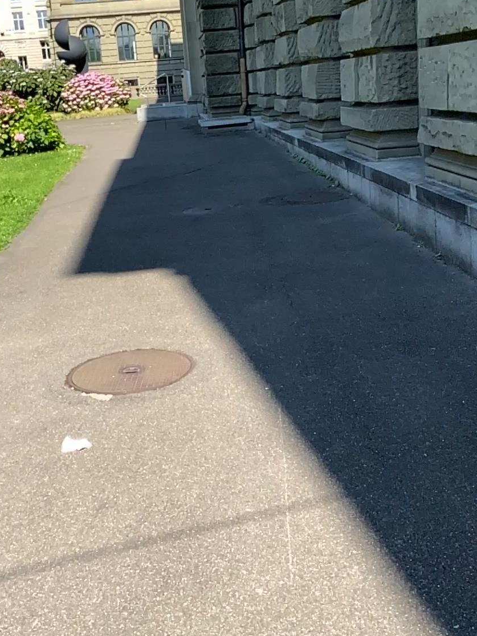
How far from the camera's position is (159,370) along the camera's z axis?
4.69m

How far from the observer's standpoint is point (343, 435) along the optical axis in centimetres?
371

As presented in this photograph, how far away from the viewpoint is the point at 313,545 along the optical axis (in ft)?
9.57

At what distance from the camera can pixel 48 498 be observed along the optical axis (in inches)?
134

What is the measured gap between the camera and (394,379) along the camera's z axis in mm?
4224

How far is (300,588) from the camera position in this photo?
8.82 feet

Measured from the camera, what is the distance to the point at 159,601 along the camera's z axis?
270 centimetres

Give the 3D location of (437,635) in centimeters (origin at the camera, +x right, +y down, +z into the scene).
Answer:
(52, 82, 239)

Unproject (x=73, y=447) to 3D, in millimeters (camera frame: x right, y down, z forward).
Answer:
(-693, 547, 3843)

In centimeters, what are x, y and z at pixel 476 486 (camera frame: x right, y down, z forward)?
(82, 58, 315)

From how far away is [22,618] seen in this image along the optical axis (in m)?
2.67

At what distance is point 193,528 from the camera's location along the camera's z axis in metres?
3.10
